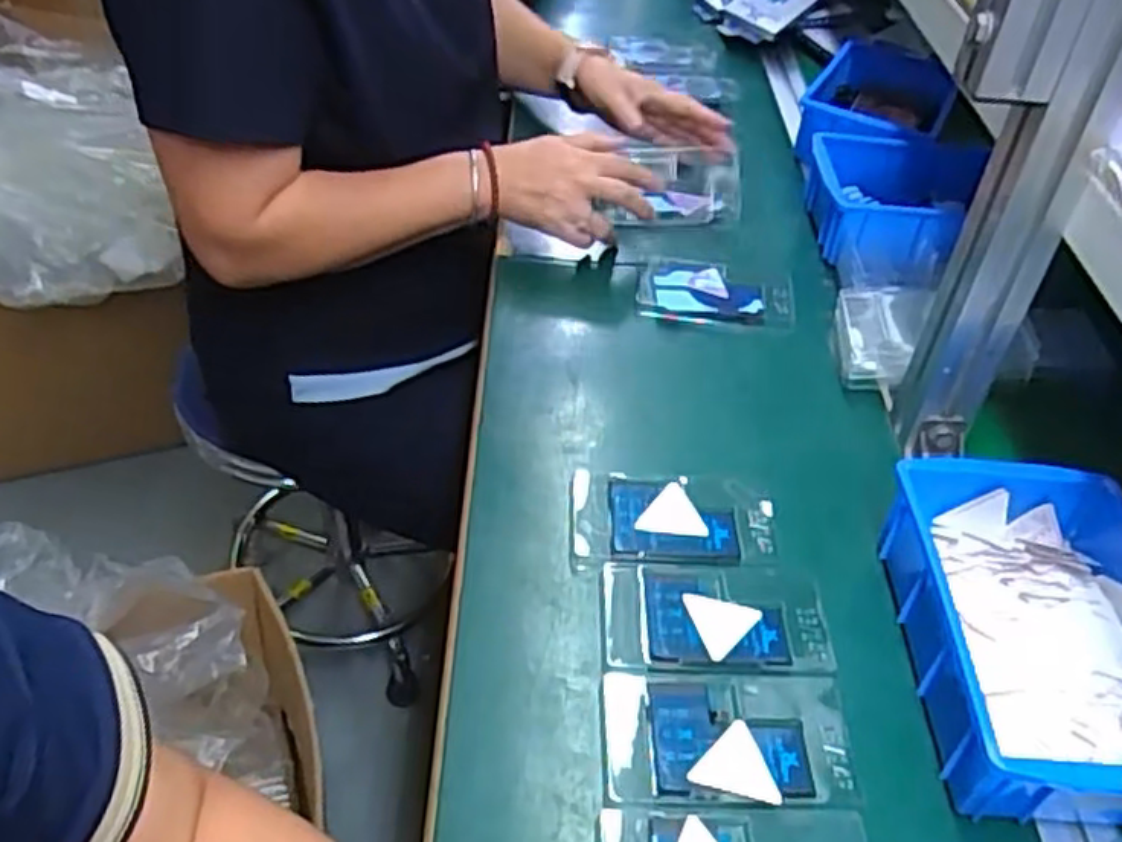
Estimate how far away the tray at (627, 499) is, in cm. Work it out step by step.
Endpoints: (570, 516), (775, 516)
Physical size: about 12.9 cm
Size in pixels = 775 - 570 = 205 px
Focal length: about 950 px
Depth = focal length * physical size / size in pixels = 950 * 12.9 / 205 = 59.8 cm
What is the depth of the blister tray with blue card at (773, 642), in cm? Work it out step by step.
Endpoints: (602, 615), (826, 622)
Physical size: about 12.8 cm
Size in pixels = sqrt((826 - 602)^2 + (622 - 615)^2) = 224 px
Depth = focal length * physical size / size in pixels = 950 * 12.8 / 224 = 54.3 cm
